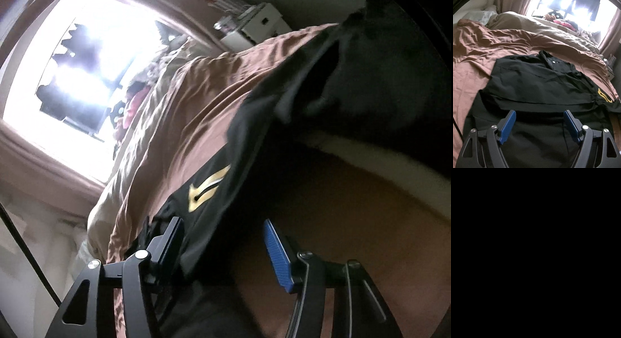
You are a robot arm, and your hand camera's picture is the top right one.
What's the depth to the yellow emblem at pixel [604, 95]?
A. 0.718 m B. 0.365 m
B.
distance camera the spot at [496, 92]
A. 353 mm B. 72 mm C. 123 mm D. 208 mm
D.
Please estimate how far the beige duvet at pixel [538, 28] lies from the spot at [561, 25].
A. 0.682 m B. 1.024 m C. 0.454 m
A.
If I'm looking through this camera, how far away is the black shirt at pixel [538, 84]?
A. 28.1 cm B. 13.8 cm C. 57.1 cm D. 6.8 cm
A.
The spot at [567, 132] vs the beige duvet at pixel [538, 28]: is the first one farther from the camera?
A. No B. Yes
A.
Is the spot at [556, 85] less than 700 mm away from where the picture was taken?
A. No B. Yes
B.
